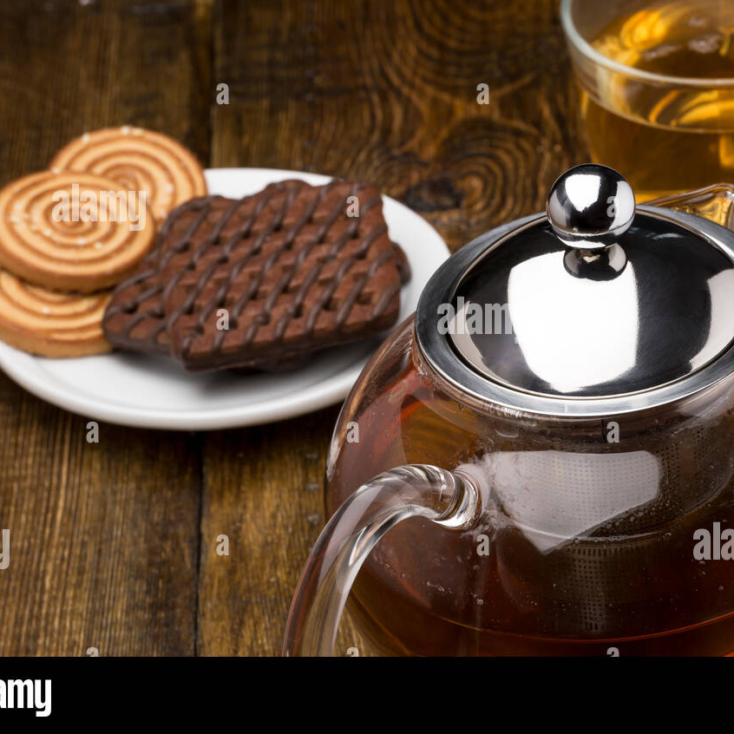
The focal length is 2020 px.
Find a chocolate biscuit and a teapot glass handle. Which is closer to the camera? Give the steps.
Chocolate biscuit: pixel (262, 278), depth ≈ 65.4 cm
Teapot glass handle: pixel (361, 539), depth ≈ 47.6 cm
Depths: 47.6 < 65.4
Closer to the camera: teapot glass handle
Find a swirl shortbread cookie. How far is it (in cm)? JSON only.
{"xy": [69, 230], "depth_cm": 69.3}
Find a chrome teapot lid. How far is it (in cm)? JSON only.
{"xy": [595, 305], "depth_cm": 48.3}
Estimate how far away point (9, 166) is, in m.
0.776
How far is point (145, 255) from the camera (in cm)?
69.1
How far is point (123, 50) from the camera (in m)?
0.838
